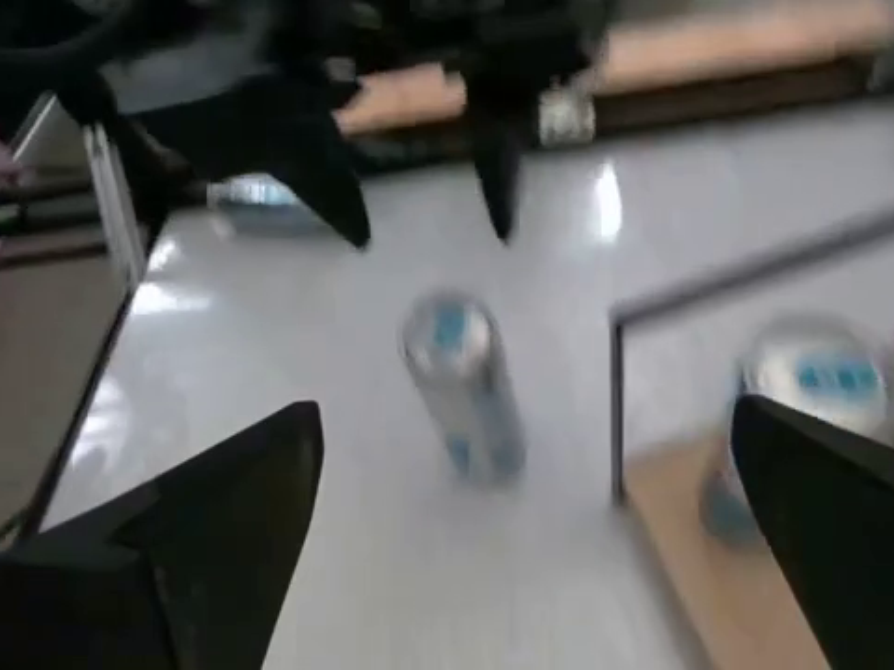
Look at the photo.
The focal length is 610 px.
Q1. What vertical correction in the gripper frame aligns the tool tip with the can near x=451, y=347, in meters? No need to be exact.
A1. down by 0.06 meters

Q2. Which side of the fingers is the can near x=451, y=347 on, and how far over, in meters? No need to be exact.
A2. left by 0.02 meters

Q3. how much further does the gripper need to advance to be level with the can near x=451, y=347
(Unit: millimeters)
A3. 183 millimeters

